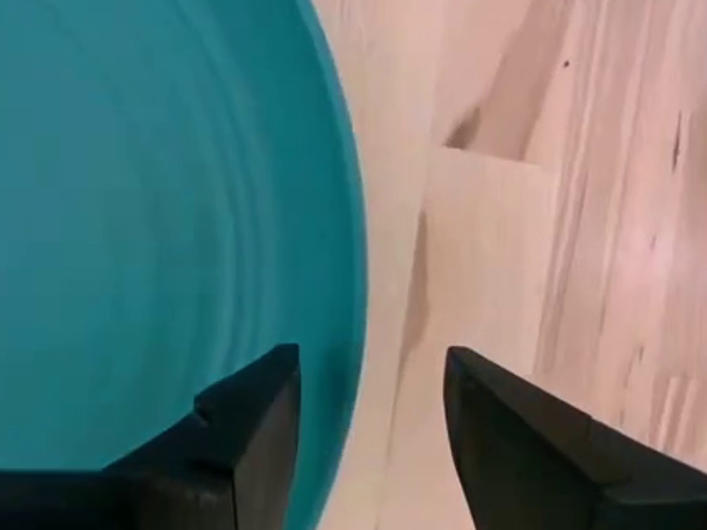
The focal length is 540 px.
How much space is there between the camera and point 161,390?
0.457 feet

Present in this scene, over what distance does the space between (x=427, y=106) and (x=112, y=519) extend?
154 millimetres

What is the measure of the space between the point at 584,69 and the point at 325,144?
0.306ft

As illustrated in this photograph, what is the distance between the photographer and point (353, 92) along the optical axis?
0.16 metres

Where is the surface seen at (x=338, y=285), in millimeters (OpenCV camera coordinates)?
(-5, 6, 152)

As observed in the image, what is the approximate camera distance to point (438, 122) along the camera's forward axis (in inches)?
6.64

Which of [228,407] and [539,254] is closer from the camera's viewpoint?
[228,407]

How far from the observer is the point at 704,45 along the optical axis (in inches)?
7.76

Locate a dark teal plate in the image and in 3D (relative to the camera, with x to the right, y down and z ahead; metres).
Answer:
[19, 193], at (-0.085, -0.018, 0.130)

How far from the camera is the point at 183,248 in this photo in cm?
14.1

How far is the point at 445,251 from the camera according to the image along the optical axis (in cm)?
16.9

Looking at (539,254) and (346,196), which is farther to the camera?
(539,254)

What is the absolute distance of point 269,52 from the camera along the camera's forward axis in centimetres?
14.7

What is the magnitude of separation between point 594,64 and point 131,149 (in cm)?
14.8

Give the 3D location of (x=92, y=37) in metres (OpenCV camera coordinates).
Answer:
(-0.067, -0.059, 0.135)

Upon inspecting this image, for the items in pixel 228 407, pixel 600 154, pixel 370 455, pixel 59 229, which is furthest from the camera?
pixel 600 154

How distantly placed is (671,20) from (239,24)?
0.15 meters

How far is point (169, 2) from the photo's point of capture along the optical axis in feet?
0.46
